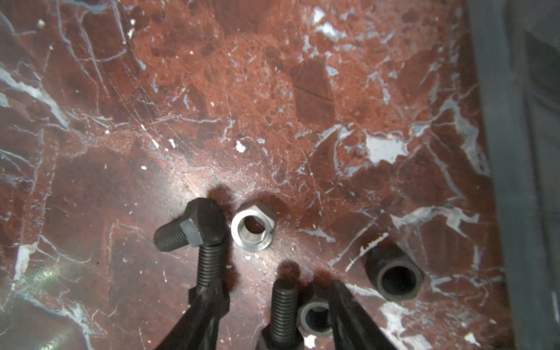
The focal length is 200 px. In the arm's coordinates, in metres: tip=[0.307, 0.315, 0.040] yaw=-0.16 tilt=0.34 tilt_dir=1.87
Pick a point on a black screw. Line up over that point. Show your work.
Black screw: at (283, 309)
Spot straight below the gripper: (278, 254)
Error right in the image ~ 0.005 m
Error up in the image ~ -0.023 m
Image right, in the arm's axes = (cos(yaw), sin(yaw)) = (cos(-0.16), sin(-0.16)) = (0.987, -0.159)
Image up, in the arm's axes = (-sin(yaw), cos(yaw)) = (0.159, 0.987)
Move = error right * image right + error up * image up = 0.005 * (0.987, -0.159) + (-0.023) * (0.159, 0.987) = (0.001, -0.023) m
Target = tip + move = (0.307, 0.315) + (0.001, -0.023) = (0.308, 0.292) m
Distance to move = sqrt(0.001**2 + (-0.023)**2) = 0.023 m
Lined up already (within 0.02 m)? 0.023 >= 0.02, so no
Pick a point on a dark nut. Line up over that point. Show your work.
Dark nut: at (317, 317)
Spot straight below the gripper: (278, 254)
Error right in the image ~ 0.023 m
Error up in the image ~ -0.031 m
Image right, in the arm's axes = (cos(yaw), sin(yaw)) = (cos(-0.16), sin(-0.16)) = (0.987, -0.159)
Image up, in the arm's axes = (-sin(yaw), cos(yaw)) = (0.159, 0.987)
Move = error right * image right + error up * image up = 0.023 * (0.987, -0.159) + (-0.031) * (0.159, 0.987) = (0.018, -0.034) m
Target = tip + move = (0.307, 0.315) + (0.018, -0.034) = (0.325, 0.281) m
Distance to move = sqrt(0.018**2 + (-0.034)**2) = 0.038 m
Lined up already (within 0.02 m)? 0.038 >= 0.02, so no
